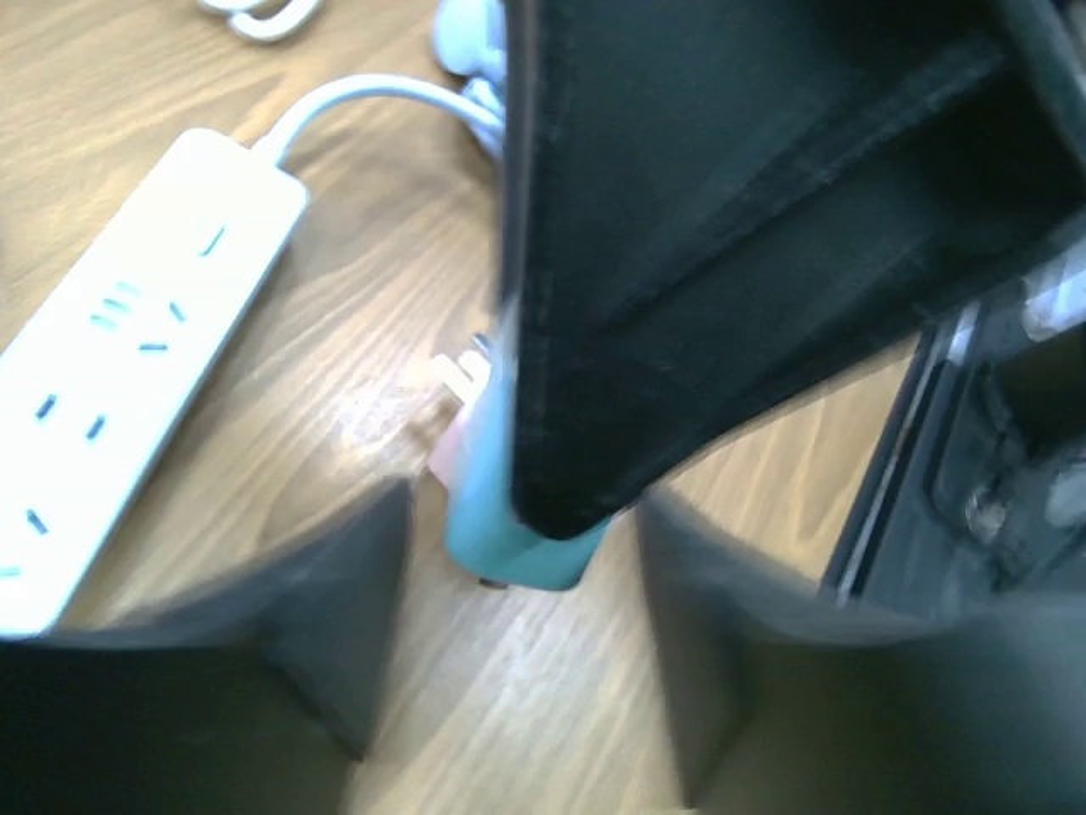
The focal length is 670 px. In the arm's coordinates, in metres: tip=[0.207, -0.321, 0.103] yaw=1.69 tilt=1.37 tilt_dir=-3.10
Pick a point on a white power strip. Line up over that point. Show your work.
White power strip: at (119, 357)
Spot straight below the gripper: (521, 489)
Gap right in the image ≈ -0.102 m
Gap up in the image ≈ 0.048 m
Image right, in the arm's axes = (cos(yaw), sin(yaw)) = (cos(1.69), sin(1.69)) = (-0.119, 0.993)
Image up, in the arm's axes = (-sin(yaw), cos(yaw)) = (-0.993, -0.119)
Move = gap right × image right + gap up × image up = -0.102 × (-0.119, 0.993) + 0.048 × (-0.993, -0.119) = (-0.036, -0.107) m
Target = tip + move = (0.207, -0.321) + (-0.036, -0.107) = (0.171, -0.428) m
Distance to move = √((-0.036)² + (-0.107)²) = 0.113 m
Already lined up (within 0.02 m)? 0.113 ≥ 0.02, so no
